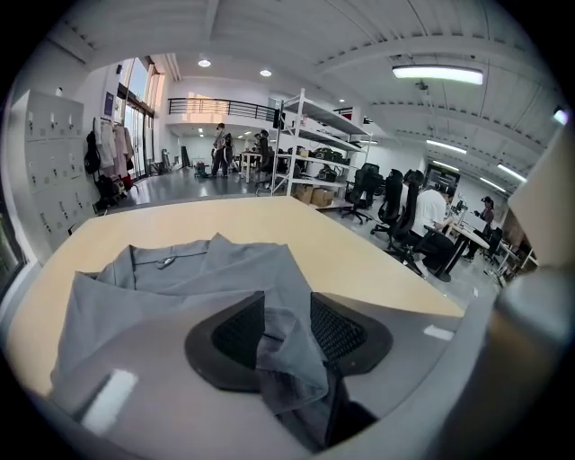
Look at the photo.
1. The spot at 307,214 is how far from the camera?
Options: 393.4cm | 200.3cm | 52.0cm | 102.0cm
52.0cm
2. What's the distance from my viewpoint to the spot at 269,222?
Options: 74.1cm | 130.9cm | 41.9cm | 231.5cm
41.9cm
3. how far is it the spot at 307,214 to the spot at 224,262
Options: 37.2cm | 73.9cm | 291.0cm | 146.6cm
37.2cm
